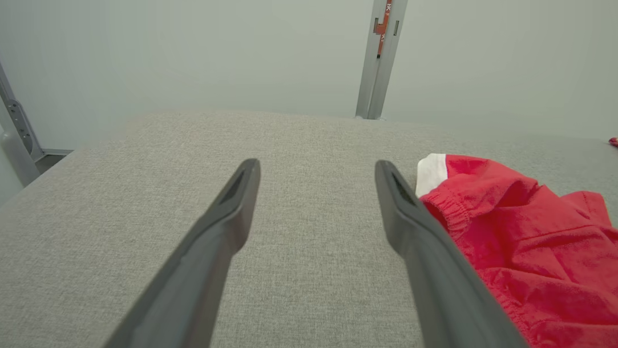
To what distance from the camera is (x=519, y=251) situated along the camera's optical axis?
20.3cm

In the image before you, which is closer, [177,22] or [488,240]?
[488,240]

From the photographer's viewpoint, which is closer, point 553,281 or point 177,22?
point 553,281

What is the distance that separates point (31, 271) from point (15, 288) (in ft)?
0.049

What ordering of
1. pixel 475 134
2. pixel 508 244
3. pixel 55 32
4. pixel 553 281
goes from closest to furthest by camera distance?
pixel 553 281
pixel 508 244
pixel 475 134
pixel 55 32

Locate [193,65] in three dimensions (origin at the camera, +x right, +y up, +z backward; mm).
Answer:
(-299, 281, -697)

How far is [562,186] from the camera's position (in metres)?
0.331

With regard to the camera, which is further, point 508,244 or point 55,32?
point 55,32

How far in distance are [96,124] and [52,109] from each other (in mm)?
123

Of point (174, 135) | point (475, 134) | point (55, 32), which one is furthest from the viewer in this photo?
point (55, 32)

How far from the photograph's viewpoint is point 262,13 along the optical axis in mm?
634

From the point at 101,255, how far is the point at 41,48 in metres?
0.779

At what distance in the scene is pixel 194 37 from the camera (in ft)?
2.162

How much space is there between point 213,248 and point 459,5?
794 mm

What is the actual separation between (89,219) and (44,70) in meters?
0.737

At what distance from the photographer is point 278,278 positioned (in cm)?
21.4

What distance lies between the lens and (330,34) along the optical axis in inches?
26.10

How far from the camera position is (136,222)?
0.816 ft

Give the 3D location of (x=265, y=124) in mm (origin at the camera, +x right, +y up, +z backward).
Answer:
(-67, 76, -421)

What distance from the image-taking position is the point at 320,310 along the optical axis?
0.652 feet

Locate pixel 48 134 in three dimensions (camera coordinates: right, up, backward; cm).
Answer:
(-77.7, 11.8, -79.2)

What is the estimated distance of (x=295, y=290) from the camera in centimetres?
20.8

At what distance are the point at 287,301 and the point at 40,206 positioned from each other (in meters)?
0.262
